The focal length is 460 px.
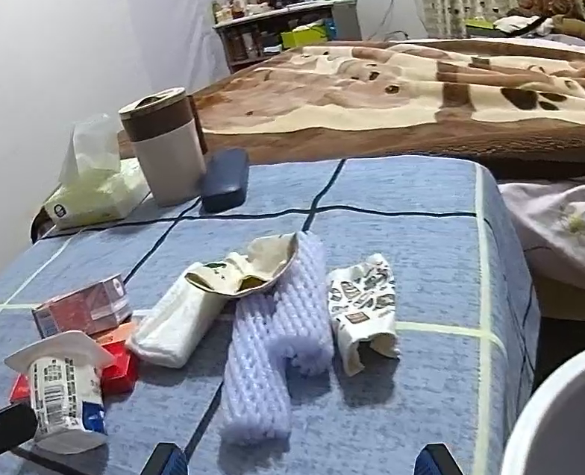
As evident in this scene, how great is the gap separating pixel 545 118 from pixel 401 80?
16.87 inches

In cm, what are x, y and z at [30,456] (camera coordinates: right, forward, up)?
(-18.8, 25.9, -14.4)

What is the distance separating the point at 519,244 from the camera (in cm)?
52.0

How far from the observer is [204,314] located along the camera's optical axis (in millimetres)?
331

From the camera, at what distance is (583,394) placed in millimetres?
225

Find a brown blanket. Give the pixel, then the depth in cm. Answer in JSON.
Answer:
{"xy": [530, 98], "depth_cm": 84.6}

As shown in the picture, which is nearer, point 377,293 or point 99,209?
point 377,293

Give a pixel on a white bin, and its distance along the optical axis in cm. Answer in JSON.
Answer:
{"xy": [530, 432], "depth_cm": 19.7}

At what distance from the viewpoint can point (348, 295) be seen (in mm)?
300

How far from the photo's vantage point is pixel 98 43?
5.714 feet

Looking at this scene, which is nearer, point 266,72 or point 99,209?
point 99,209

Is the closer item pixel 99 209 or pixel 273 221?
pixel 273 221

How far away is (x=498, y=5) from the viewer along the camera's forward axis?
2.244 metres

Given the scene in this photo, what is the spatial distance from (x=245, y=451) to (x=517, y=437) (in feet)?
0.492

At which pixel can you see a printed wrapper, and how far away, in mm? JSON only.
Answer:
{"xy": [364, 306], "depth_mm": 284}

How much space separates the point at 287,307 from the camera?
282mm

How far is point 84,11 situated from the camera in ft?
5.385

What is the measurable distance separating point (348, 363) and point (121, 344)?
17.1 centimetres

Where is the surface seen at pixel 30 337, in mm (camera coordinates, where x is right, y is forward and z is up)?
(-256, 389, -85)

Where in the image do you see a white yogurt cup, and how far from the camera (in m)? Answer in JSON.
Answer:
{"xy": [62, 398], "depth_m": 0.233}

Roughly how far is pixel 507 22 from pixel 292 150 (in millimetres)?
1980
